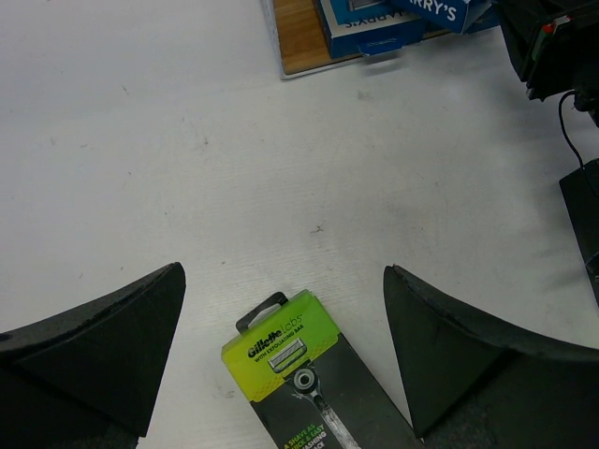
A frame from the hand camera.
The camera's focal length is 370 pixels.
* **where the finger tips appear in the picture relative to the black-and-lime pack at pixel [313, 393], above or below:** above
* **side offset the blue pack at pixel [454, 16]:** 15 centimetres to the right
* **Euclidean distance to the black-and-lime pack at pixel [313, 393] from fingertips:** 20 centimetres
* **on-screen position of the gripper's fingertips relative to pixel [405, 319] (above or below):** above
